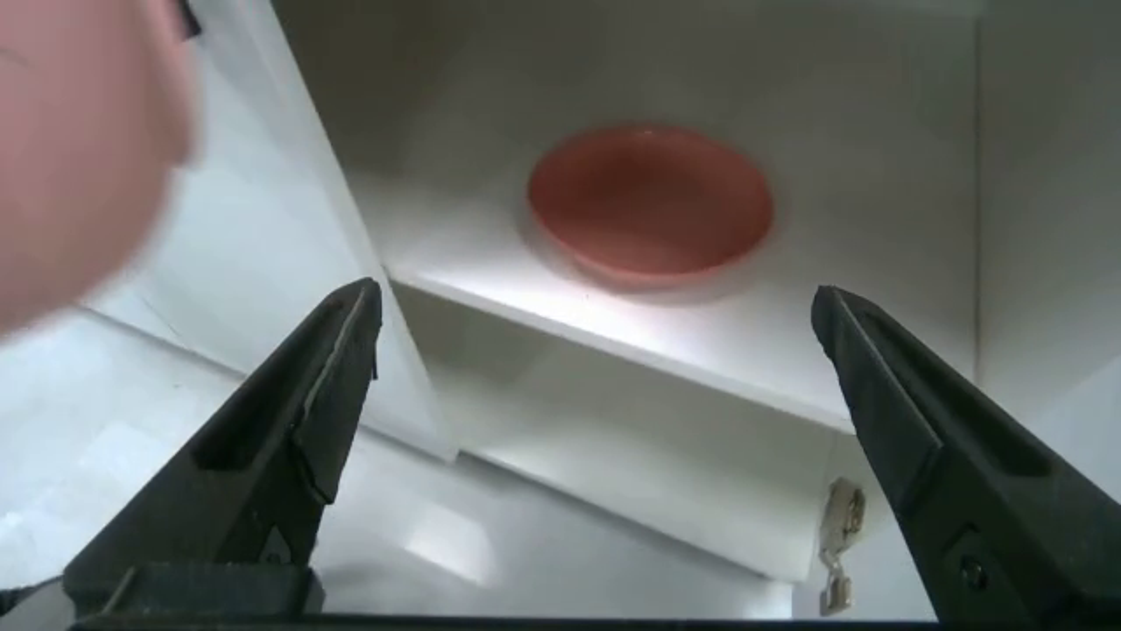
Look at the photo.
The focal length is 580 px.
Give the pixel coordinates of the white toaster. Not in the image.
